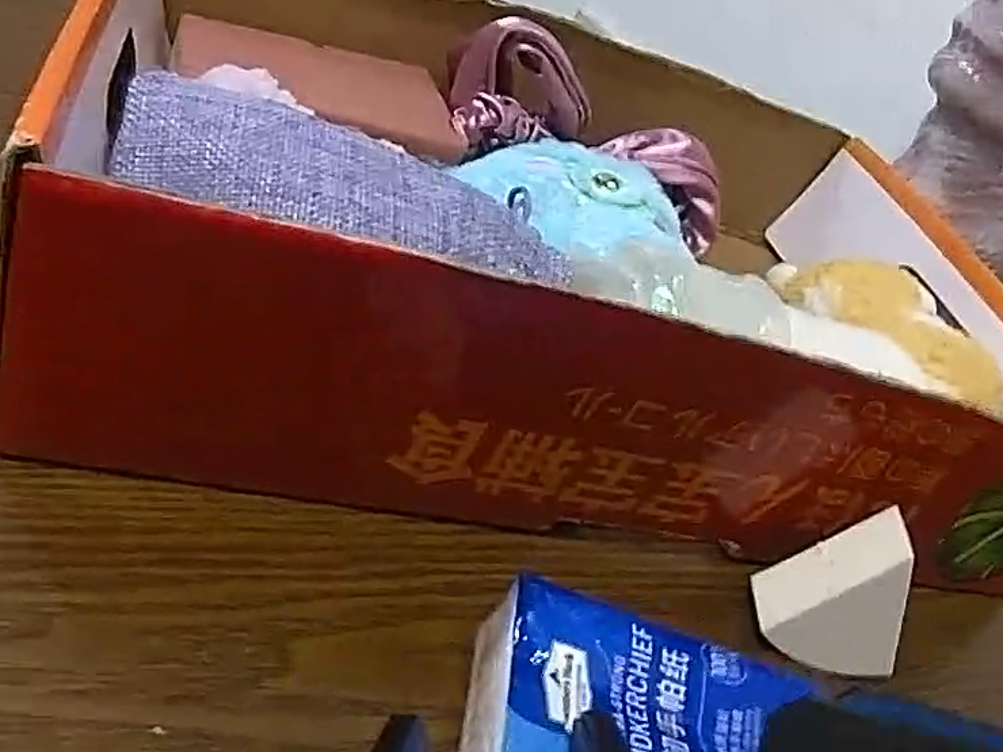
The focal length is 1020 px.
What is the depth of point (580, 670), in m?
0.184
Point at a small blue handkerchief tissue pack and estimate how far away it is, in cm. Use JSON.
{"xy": [557, 653], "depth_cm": 18.5}
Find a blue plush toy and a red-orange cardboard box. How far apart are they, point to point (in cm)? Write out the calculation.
Blue plush toy: pixel (587, 201), depth ≈ 32.0 cm
Red-orange cardboard box: pixel (166, 335), depth ≈ 18.4 cm
Gap in the image plane ≈ 11.2 cm
Depth gap = 32.0 − 18.4 = 13.6 cm
Total distance = √(gap in the image plane² + depth gap²) = √(11.2² + 13.6²) = 17.6 cm
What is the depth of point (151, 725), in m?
0.171
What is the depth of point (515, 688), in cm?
17.5
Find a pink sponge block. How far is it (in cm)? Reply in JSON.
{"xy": [376, 96], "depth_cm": 33.2}
